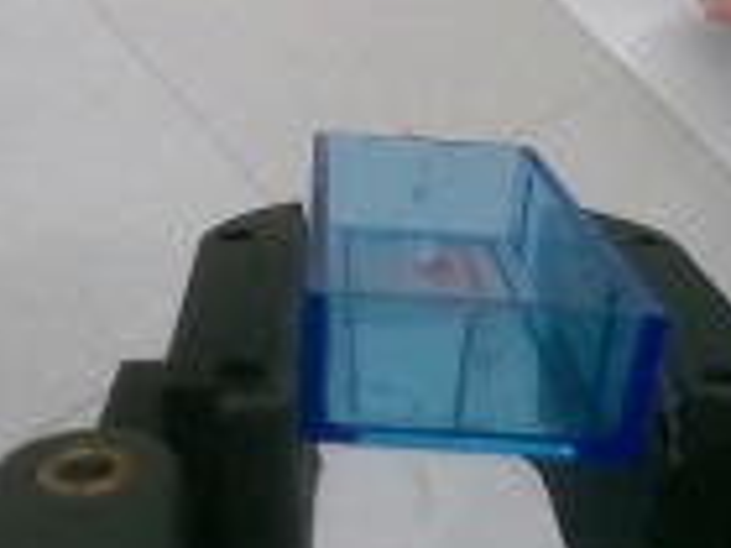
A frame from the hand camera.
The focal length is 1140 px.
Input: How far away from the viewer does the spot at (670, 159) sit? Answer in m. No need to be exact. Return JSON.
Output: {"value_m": 0.27}
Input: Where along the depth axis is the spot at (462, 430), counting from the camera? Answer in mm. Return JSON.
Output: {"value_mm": 92}
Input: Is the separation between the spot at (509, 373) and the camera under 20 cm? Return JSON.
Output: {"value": true}
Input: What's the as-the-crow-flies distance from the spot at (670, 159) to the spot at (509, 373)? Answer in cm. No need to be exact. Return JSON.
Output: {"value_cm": 19}
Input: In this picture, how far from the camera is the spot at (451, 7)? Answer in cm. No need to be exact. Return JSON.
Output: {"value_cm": 28}
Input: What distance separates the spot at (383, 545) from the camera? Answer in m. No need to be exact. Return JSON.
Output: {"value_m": 0.19}
